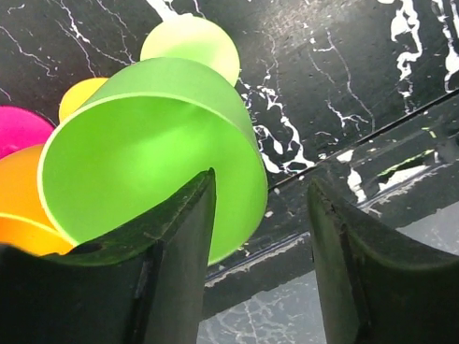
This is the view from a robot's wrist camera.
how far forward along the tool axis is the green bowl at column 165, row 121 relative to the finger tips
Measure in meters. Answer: 0.052
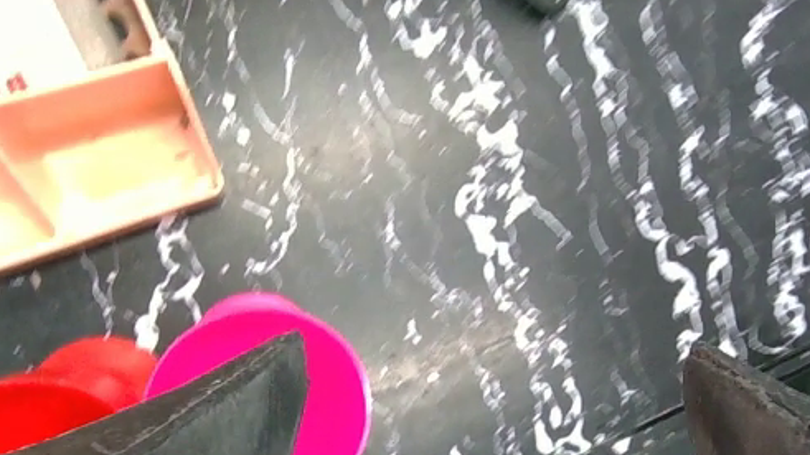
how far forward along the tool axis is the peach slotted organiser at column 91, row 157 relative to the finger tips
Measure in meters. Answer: 0.199
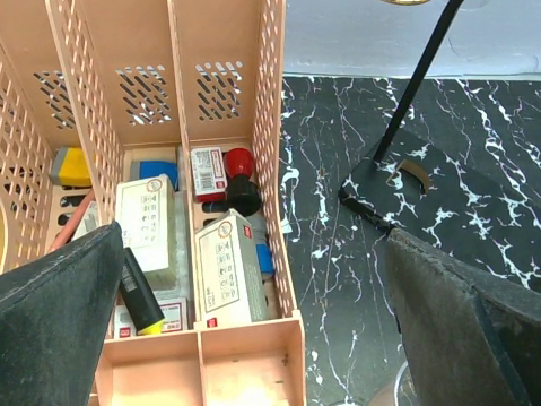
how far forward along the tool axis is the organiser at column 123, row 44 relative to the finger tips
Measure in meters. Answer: 0.287
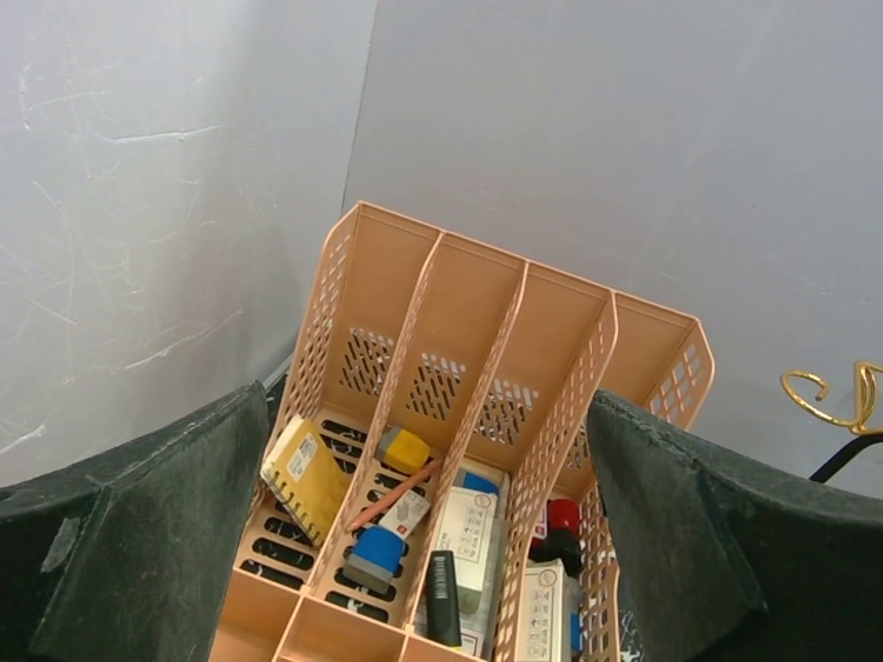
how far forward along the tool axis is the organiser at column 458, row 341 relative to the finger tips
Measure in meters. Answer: 0.264
